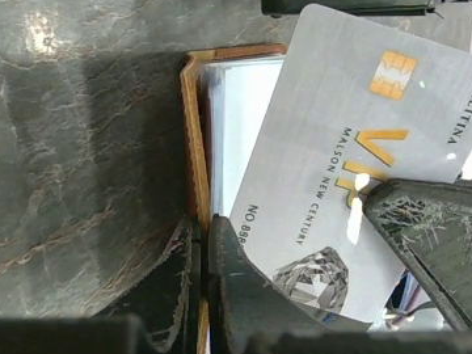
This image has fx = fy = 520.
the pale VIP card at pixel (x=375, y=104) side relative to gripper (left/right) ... Right
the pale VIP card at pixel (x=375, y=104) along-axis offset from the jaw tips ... 0.015 m
